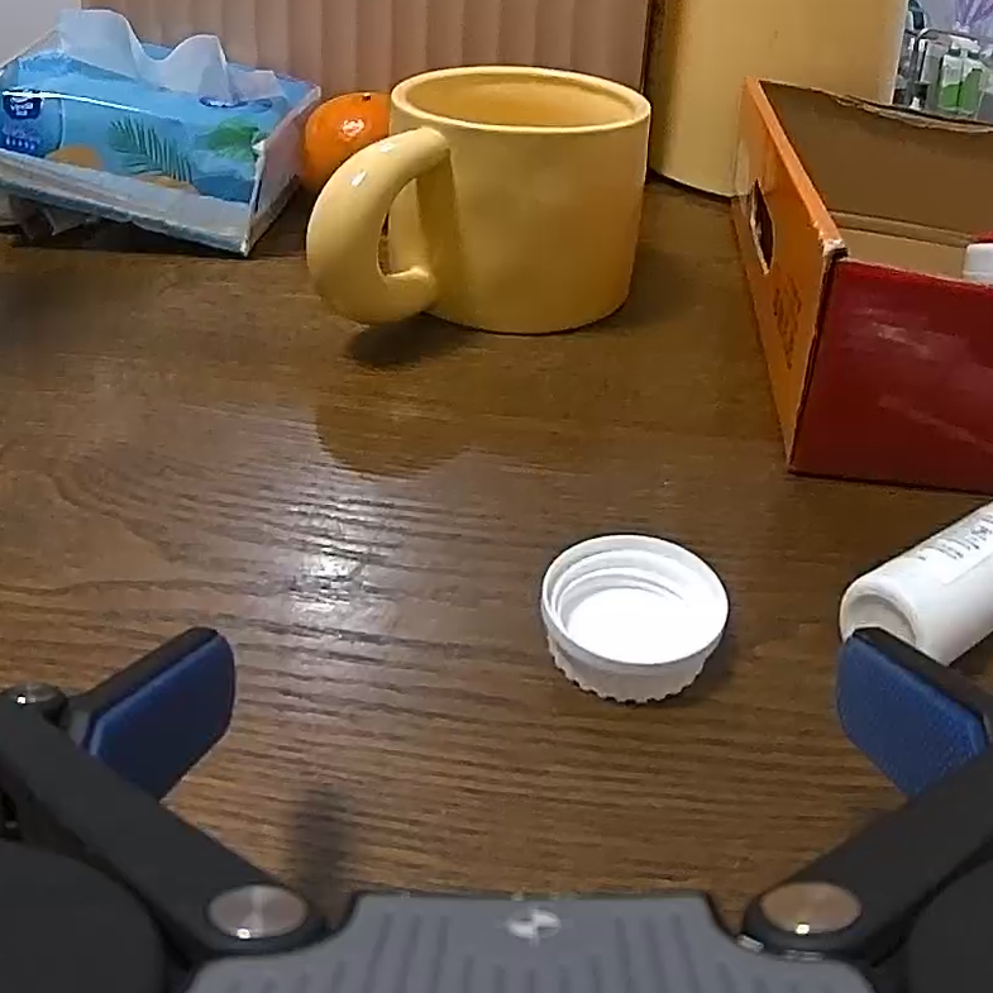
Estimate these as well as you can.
which is longer irl, the white cap located at x=636, y=612 or the yellow mug
the yellow mug

What depth direction, closer to the camera or farther from it, takes the yellow mug to the white cap located at x=636, y=612?
closer

Considering only the image's vertical axis, to reach the white cap located at x=636, y=612, which way does the box located at x=910, y=373 need to move?
down

Toward which side of the frame must the box located at x=910, y=373 be moved to get to the white cap located at x=636, y=612? Say left or right.
left

Which side of the image would the box located at x=910, y=373 move toward on its way to the yellow mug, the left or the right?
left

The box located at x=910, y=373 won't move. To reach it, does the yellow mug go up or down in the image?
down

